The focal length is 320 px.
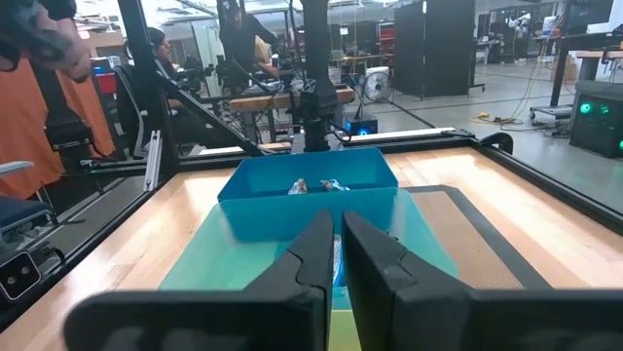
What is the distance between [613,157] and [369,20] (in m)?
3.644

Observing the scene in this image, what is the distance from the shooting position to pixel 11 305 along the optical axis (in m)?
0.361

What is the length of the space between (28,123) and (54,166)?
1.203ft

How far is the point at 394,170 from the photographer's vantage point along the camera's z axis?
2.173ft

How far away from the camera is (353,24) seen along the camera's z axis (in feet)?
16.370

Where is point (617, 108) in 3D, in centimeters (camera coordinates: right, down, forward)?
(278.0, -57.6, 279.7)

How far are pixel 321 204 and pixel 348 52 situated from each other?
509.5 cm

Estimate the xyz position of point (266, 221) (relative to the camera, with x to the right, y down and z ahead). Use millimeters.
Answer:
(-64, 69, 438)

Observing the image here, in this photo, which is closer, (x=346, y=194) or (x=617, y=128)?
(x=346, y=194)

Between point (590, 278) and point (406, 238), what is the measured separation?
0.617 ft

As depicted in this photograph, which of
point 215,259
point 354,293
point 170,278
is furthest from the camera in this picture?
point 215,259

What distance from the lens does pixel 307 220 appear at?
1.422 ft

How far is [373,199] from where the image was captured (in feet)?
1.378

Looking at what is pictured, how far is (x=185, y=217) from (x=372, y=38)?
5184 mm

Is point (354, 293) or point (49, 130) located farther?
point (49, 130)

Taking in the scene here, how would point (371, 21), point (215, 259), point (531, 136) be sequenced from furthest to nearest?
1. point (371, 21)
2. point (531, 136)
3. point (215, 259)

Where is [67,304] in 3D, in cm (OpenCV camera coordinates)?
(-29.2, 15.8, 36.7)

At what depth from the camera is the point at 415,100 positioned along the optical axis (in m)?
5.367

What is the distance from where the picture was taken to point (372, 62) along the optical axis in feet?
17.287

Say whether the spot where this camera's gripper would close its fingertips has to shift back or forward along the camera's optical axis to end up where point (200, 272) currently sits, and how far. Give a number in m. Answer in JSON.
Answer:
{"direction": "forward", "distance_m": 0.242}

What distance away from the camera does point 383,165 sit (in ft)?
1.711

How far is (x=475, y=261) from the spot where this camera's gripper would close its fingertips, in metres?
0.324

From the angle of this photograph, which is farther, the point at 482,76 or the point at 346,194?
the point at 482,76

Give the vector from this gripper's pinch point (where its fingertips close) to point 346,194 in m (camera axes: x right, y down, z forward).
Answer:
(0.035, 0.011, 0.308)

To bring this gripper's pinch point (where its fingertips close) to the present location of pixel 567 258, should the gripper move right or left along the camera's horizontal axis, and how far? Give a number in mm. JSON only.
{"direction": "right", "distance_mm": 281}

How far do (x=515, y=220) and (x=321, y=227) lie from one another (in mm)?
450

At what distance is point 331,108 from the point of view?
723 mm
